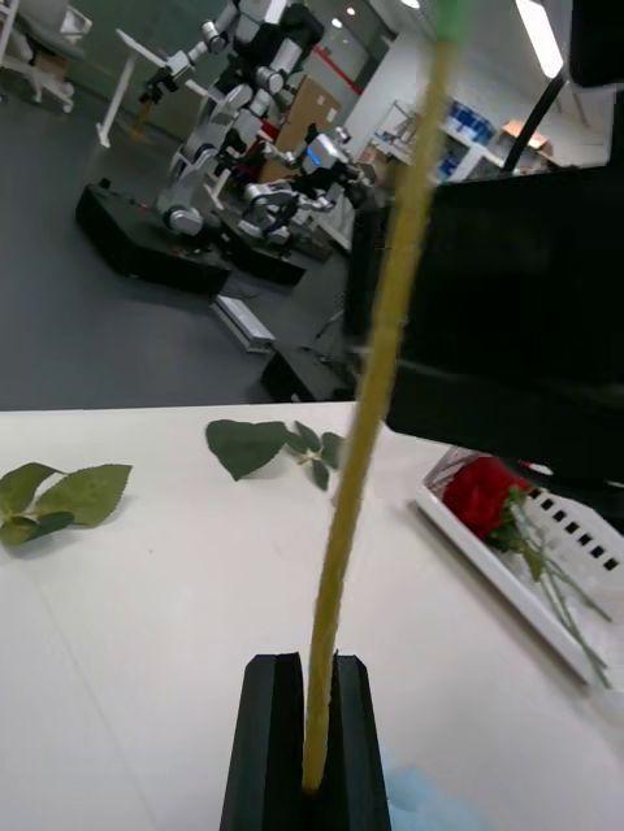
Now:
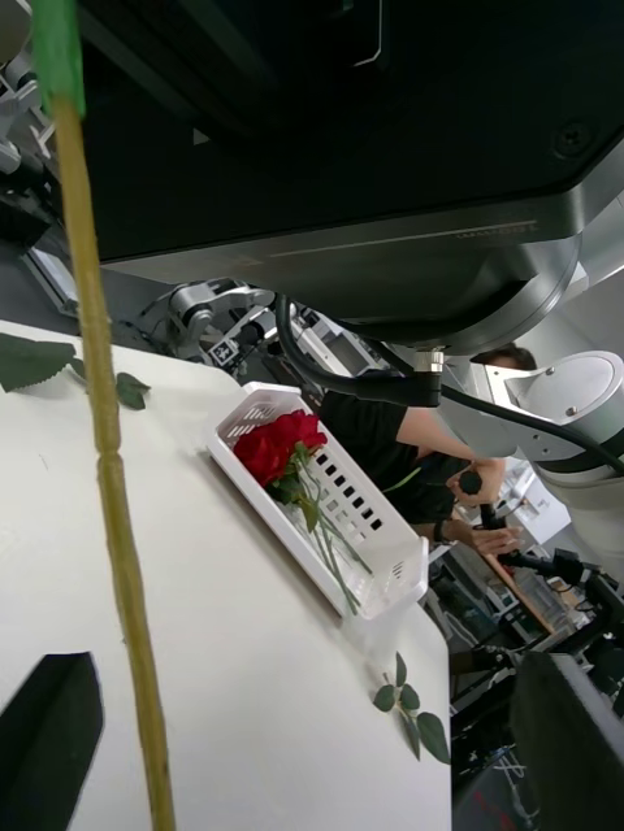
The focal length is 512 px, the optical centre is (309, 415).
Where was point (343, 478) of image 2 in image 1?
[563, 513]
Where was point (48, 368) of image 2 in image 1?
[268, 451]
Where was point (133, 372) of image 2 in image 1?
[333, 428]
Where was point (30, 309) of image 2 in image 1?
[224, 352]
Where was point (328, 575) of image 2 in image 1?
[566, 637]
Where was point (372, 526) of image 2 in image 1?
[605, 566]
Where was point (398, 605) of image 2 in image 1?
out of view
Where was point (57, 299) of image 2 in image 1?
[244, 338]
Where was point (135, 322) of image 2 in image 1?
[312, 346]
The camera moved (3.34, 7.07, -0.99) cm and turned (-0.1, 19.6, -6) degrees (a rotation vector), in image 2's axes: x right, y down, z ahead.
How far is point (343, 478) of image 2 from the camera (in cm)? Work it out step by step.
Same point in image 1: (563, 513)
Lens distortion: small
With the camera's turn undone = (563, 513) rotated by (0.1, -19.6, 6) degrees = (360, 518)
Disparity in y = 518 - 478 = 40 px
Pixels from centre = 518 - 415 = 103 px
Depth = (focal length * move down - pixels from centre * move ahead) / disparity = (512 * 7.07 - 103 * (-0.99)) / 40 = (3619.84 - (-101.97)) / 40 = 3721.81 / 40 = 93.0 cm
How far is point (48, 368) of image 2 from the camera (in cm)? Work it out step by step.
Same point in image 1: (268, 451)
Lens distortion: small
With the camera's turn undone = (268, 451) rotated by (0.1, -19.6, 6) degrees = (75, 439)
Disparity in y = 439 - 368 = 71 px
Pixels from centre = 439 - 415 = 24 px
Depth = (focal length * move down - pixels from centre * move ahead) / disparity = (512 * 7.07 - 24 * (-0.99)) / 71 = (3619.84 - (-23.76)) / 71 = 3643.6 / 71 = 51.3 cm
